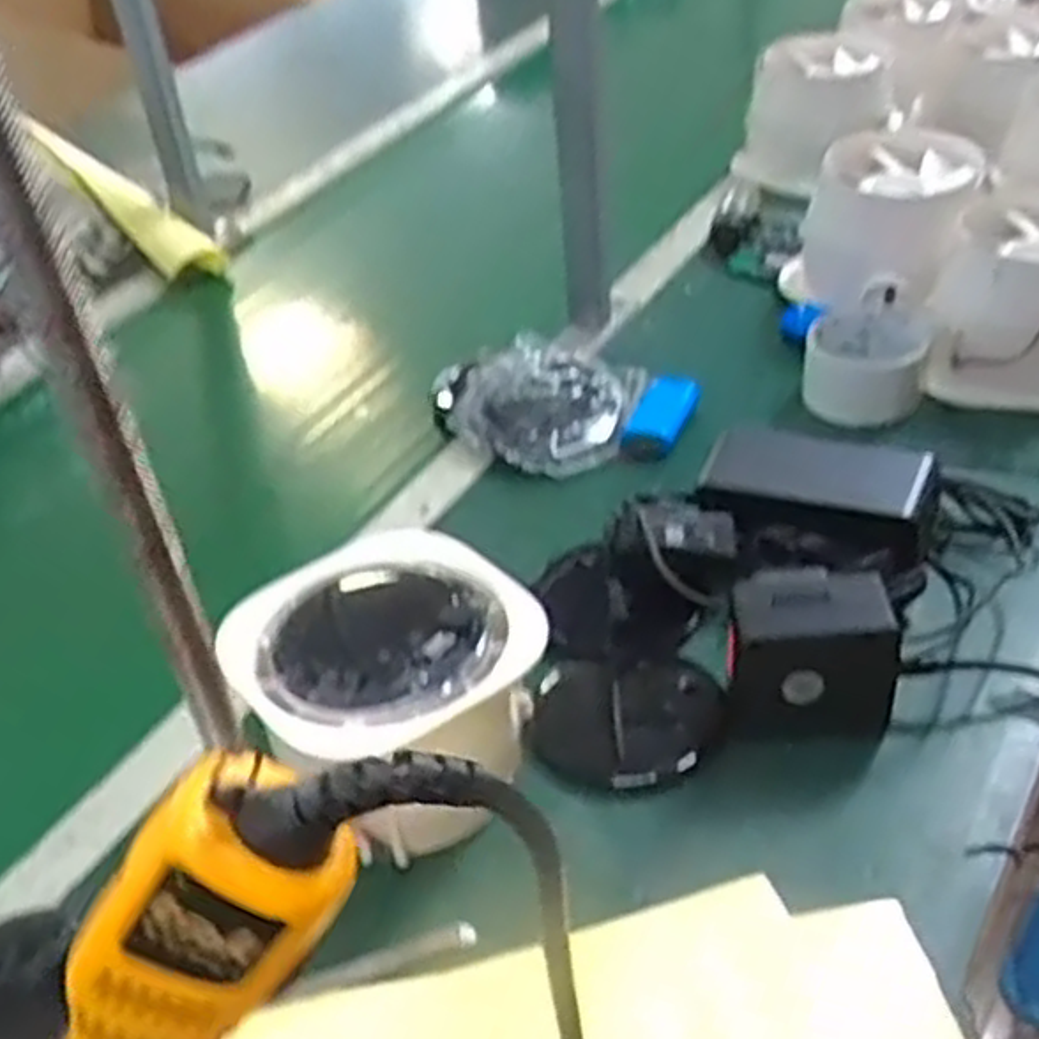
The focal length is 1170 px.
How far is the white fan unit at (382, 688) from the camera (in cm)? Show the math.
Edges: (247, 596), (489, 821)
Real size ≈ 16.4 cm
Size in the image = √((489 - 247)² + (821 - 596)²) = 330 px
Distance from the camera = focal length · real size / size in the image = 1170 · 16.4 / 330 = 58.1 cm
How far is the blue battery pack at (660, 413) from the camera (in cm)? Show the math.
Edges: (681, 376), (637, 460)
Real size ≈ 6.6 cm
Size in the image = √((681 - 637)² + (460 - 376)²) = 95 px
Distance from the camera = focal length · real size / size in the image = 1170 · 6.6 / 95 = 81.3 cm
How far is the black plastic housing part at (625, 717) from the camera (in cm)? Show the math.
Edges: (524, 730), (725, 724)
Real size ≈ 10.7 cm
Size in the image = √((725 - 524)² + (730 - 724)²) = 201 px
Distance from the camera = focal length · real size / size in the image = 1170 · 10.7 / 201 = 62.3 cm
